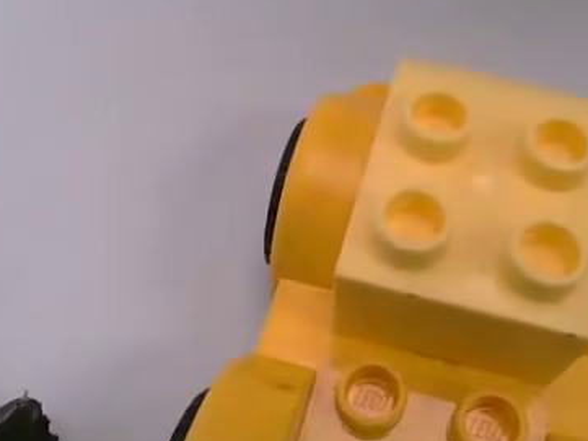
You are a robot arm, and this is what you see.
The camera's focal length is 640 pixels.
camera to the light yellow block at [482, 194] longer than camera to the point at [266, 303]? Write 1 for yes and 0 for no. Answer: 0
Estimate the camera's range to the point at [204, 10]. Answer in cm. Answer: It's about 14.9 cm away.
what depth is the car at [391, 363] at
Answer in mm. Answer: The camera is 86 mm from the car at [391, 363].
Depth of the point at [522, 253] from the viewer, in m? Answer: I'd estimate 0.073 m.
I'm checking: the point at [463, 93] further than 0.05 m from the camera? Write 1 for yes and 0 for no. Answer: 1
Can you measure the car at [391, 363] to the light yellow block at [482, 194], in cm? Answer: Looks like 2.6 cm.
